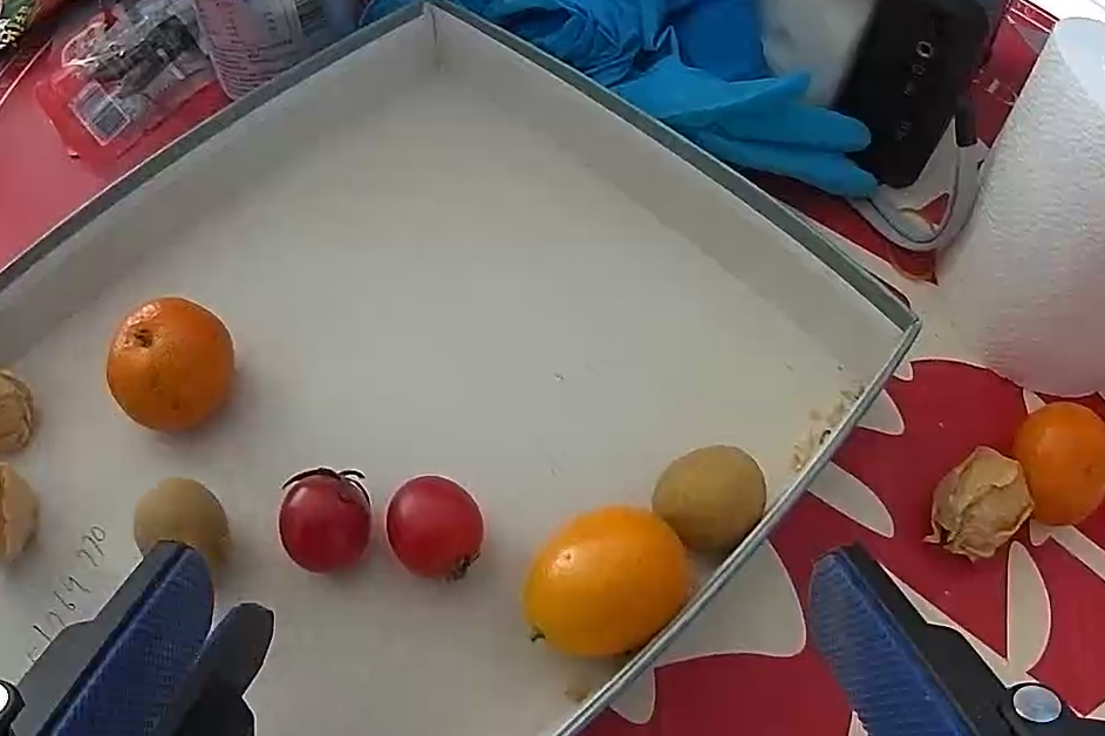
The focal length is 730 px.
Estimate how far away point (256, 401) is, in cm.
20.2
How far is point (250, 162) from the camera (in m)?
0.24
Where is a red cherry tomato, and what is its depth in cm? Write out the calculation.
Pixel: (431, 519)
Opposite edges: (434, 476), (434, 577)
Size in the image = 577 - 476 = 101 px
Real size: about 2.4 cm
Distance from the camera = focal length * real size / size in the image = 730 * 2.4 / 101 = 17.3 cm
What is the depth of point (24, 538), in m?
0.17
